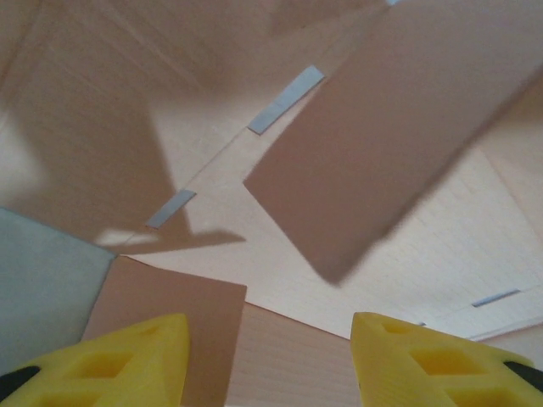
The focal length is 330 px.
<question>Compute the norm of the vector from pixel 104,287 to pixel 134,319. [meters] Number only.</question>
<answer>0.015</answer>
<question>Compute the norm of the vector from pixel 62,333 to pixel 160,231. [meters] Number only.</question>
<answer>0.040</answer>
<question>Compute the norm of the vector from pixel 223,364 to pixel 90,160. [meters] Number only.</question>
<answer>0.065</answer>
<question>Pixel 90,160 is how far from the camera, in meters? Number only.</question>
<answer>0.083</answer>
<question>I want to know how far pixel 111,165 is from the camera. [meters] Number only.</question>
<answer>0.084</answer>
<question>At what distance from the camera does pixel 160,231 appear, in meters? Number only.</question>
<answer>0.104</answer>
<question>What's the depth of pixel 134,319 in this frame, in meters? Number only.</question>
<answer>0.097</answer>
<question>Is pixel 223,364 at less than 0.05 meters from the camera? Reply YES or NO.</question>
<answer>NO</answer>
